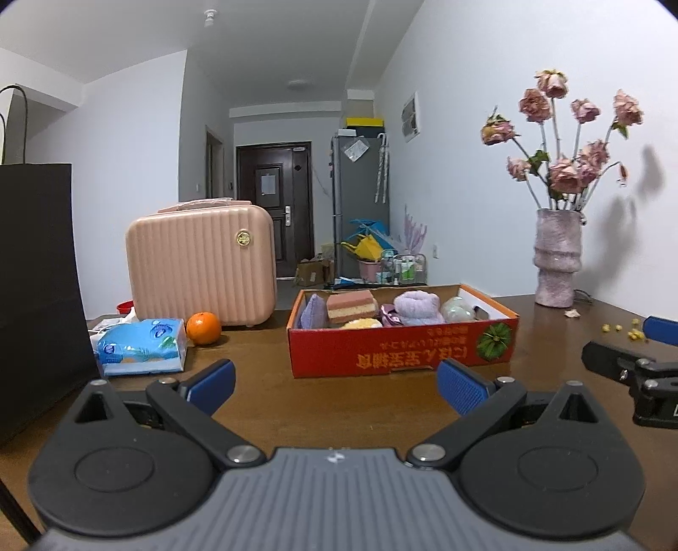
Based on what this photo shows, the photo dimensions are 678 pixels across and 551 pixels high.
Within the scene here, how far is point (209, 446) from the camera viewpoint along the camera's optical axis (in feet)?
0.198

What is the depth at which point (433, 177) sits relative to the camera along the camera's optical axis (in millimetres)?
1934

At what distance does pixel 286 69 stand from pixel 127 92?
175.7 cm

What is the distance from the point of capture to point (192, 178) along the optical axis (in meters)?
2.789

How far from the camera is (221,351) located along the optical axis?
493mm

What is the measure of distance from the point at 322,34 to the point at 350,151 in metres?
1.226

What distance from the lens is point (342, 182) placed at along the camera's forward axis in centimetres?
302.8

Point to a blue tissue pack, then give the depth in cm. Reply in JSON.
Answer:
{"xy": [142, 347], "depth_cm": 38.5}

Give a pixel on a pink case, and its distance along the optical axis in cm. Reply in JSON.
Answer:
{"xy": [201, 265], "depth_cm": 55.3}

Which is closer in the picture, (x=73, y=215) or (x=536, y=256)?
(x=536, y=256)

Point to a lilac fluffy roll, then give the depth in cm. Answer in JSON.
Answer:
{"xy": [418, 305], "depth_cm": 46.5}

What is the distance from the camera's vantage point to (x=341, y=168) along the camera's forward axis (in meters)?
2.997

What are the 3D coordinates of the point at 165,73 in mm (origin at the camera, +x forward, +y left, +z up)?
(2171, 1624, 1986)

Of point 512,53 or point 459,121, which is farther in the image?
point 459,121

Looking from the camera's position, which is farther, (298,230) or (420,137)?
(298,230)

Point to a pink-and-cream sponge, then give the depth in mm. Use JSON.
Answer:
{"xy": [351, 305], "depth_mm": 459}

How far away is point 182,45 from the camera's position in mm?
2038

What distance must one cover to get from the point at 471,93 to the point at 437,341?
1.451m

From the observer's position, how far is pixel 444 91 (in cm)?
156.8

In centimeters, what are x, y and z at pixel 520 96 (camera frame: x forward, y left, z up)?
(91.7, -70.8, 72.4)

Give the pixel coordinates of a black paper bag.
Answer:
(36, 275)

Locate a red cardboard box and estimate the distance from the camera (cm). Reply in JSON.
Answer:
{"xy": [403, 349], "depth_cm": 39.9}

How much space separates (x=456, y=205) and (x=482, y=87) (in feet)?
2.256
